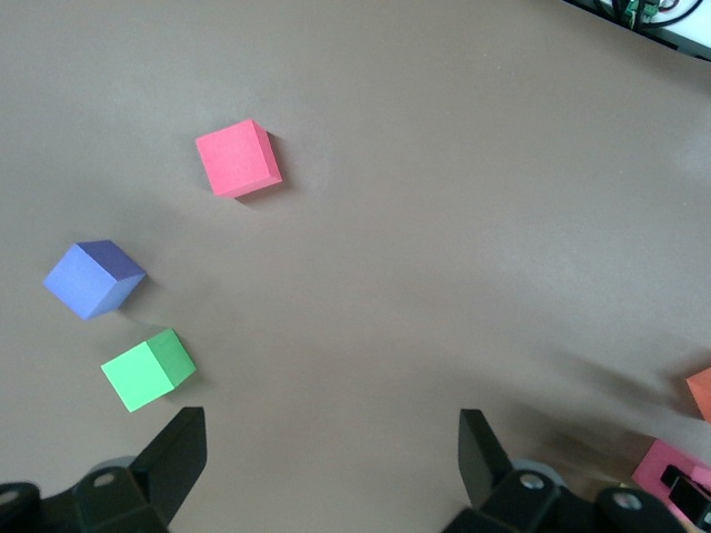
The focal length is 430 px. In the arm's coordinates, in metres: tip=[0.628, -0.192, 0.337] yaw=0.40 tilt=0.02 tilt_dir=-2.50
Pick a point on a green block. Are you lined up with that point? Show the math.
Green block: at (153, 366)
Spot straight below the gripper: (357, 296)
Gap right in the image ≈ -0.219 m
Gap up in the image ≈ -0.064 m
Image right, in the arm's axes = (cos(yaw), sin(yaw)) = (cos(0.40), sin(0.40)) = (0.921, 0.389)
Image up, in the arm's axes = (-sin(yaw), cos(yaw)) = (-0.389, 0.921)
Move = gap right × image right + gap up × image up = -0.219 × (0.921, 0.389) + (-0.064) × (-0.389, 0.921) = (-0.177, -0.144) m
New position = tip + move = (0.628, -0.192) + (-0.177, -0.144) = (0.451, -0.336) m
Distance to move = √((-0.177)² + (-0.144)²) = 0.228 m
Lined up (within 0.02 m)? 0.228 ≥ 0.02, so no
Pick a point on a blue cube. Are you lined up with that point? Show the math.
Blue cube: at (94, 277)
Spot straight below the gripper: (357, 296)
Gap right in the image ≈ -0.275 m
Gap up in the image ≈ 0.035 m
Image right, in the arm's axes = (cos(yaw), sin(yaw)) = (cos(0.40), sin(0.40)) = (0.921, 0.389)
Image up, in the arm's axes = (-sin(yaw), cos(yaw)) = (-0.389, 0.921)
Move = gap right × image right + gap up × image up = -0.275 × (0.921, 0.389) + 0.035 × (-0.389, 0.921) = (-0.267, -0.075) m
New position = tip + move = (0.628, -0.192) + (-0.267, -0.075) = (0.361, -0.267) m
Distance to move = √((-0.267)² + (-0.075)²) = 0.277 m
Lined up (within 0.02 m)? 0.277 ≥ 0.02, so no
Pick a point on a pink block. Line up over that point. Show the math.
Pink block: at (238, 154)
Spot straight below the gripper: (357, 296)
Gap right in the image ≈ -0.114 m
Gap up in the image ≈ 0.156 m
Image right, in the arm's axes = (cos(yaw), sin(yaw)) = (cos(0.40), sin(0.40)) = (0.921, 0.389)
Image up, in the arm's axes = (-sin(yaw), cos(yaw)) = (-0.389, 0.921)
Move = gap right × image right + gap up × image up = -0.114 × (0.921, 0.389) + 0.156 × (-0.389, 0.921) = (-0.166, 0.099) m
New position = tip + move = (0.628, -0.192) + (-0.166, 0.099) = (0.462, -0.093) m
Distance to move = √((-0.166)² + 0.099²) = 0.193 m
Lined up already (within 0.02 m)? 0.193 ≥ 0.02, so no
